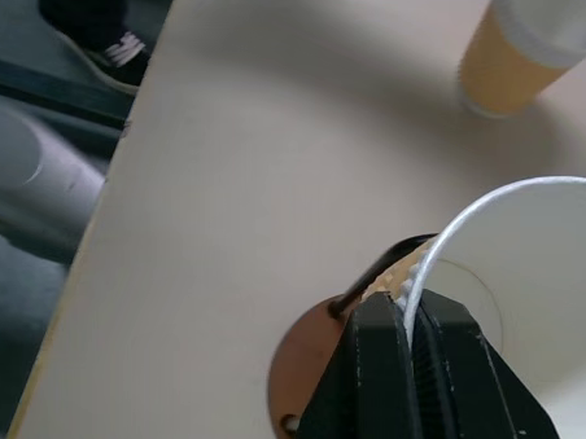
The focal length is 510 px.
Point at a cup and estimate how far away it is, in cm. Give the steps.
Location: (537, 30)
Edges: (482, 19), (574, 63)
Apparent span = √((574 - 482)² + (63 - 19)²) = 102 px
True span ≈ 5.9 cm
Distance = focal length × true span / apparent span = 510 × 5.9 / 102 = 29.5 cm
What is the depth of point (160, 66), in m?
0.306
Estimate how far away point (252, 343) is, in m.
0.267
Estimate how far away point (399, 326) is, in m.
0.075
